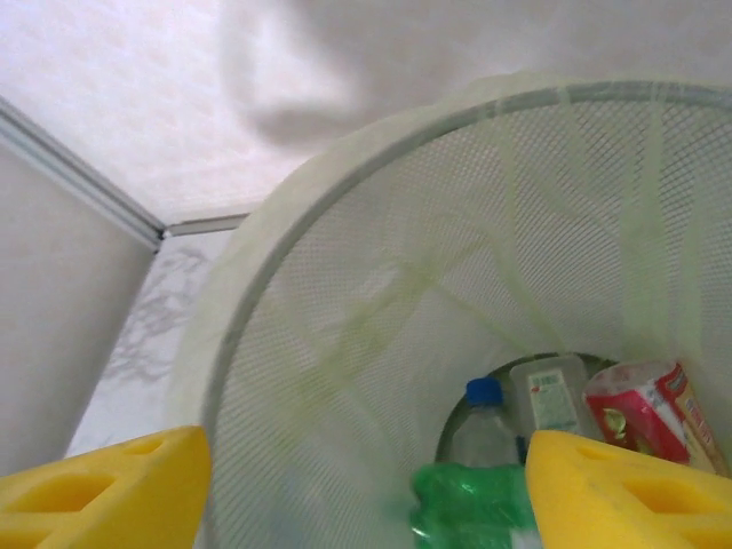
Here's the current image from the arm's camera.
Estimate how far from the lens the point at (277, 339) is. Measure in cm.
22.6
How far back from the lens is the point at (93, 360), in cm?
73.8
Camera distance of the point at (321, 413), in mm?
254
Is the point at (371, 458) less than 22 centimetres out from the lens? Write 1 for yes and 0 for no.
0
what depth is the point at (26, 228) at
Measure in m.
0.662
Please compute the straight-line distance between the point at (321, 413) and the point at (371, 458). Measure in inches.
2.5
